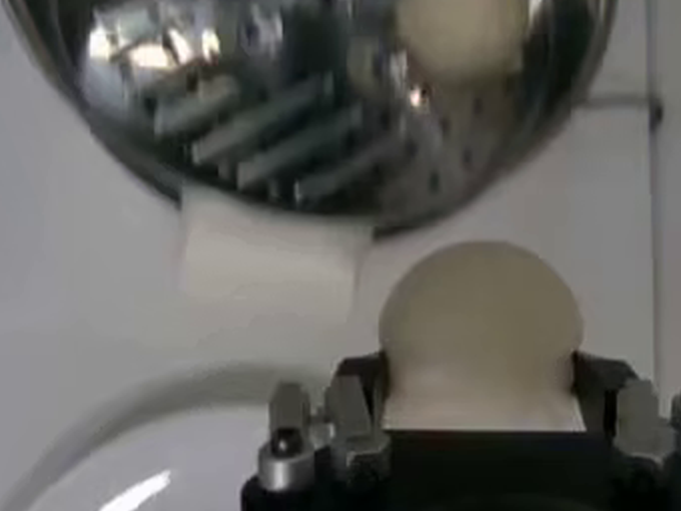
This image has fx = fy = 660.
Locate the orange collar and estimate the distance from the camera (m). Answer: Not visible.
Which object, the bun near x=477, y=323 or the spot at pixel x=337, y=43, has more distance to the camera? Answer: spot at pixel x=337, y=43
How far off is the spot at pixel x=131, y=359 from whoever took this picture in m? A rough figure will do. Leave out the unit. Answer: 0.50
Which is closest to the camera between the spot at pixel x=437, y=367 and the spot at pixel x=251, y=7? Answer: spot at pixel x=437, y=367
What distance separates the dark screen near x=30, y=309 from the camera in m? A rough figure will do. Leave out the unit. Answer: No dark screen visible.
